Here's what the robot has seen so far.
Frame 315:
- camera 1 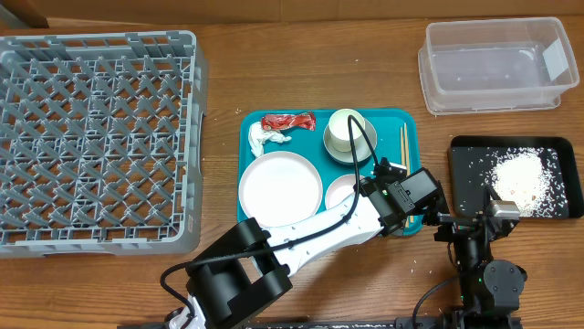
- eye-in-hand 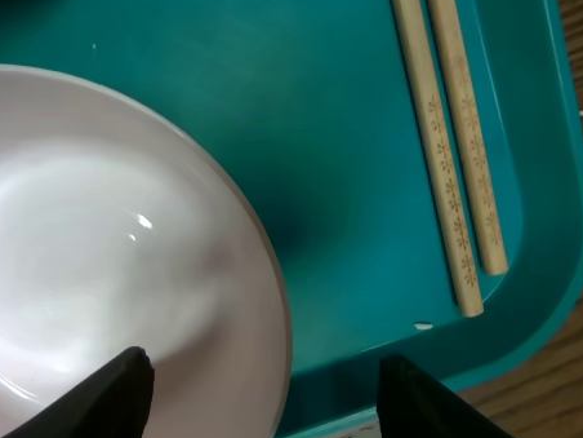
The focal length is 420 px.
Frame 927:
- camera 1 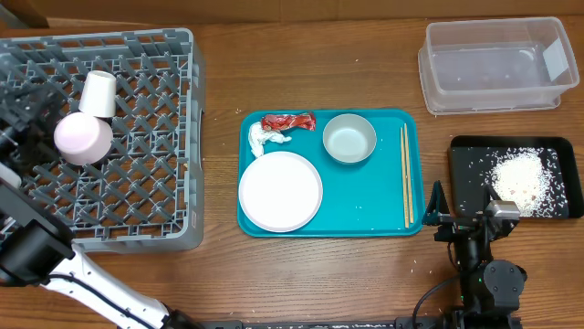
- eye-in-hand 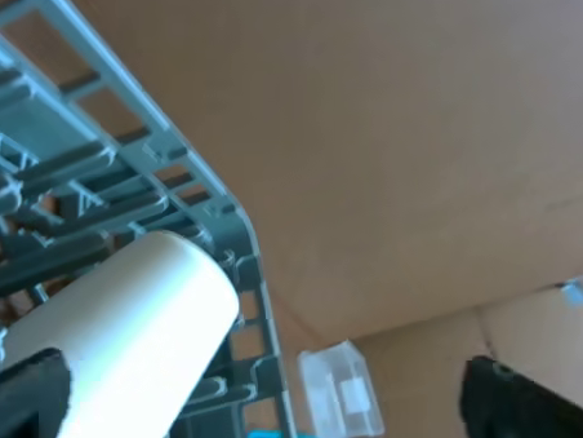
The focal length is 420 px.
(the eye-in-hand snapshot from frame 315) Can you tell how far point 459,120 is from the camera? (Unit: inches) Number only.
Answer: 5.4
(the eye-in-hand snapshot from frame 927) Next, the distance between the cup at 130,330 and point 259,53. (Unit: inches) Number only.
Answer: 11.6
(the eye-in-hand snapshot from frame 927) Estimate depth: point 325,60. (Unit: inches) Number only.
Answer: 15.4
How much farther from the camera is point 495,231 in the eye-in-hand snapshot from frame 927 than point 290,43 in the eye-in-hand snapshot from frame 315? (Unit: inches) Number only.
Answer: 26.3
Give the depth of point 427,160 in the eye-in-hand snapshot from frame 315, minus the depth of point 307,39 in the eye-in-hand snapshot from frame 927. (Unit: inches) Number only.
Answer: -9.1
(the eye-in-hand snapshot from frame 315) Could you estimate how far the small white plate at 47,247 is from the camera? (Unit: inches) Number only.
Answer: 5.0
